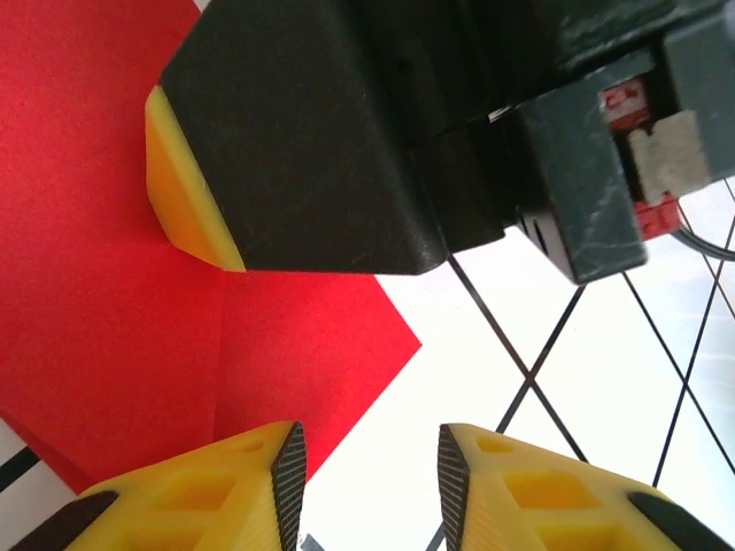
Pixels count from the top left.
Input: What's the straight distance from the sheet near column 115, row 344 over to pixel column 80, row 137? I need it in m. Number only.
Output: 0.049
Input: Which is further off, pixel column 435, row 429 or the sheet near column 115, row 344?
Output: pixel column 435, row 429
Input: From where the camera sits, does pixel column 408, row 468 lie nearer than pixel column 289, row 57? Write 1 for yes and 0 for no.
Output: 0
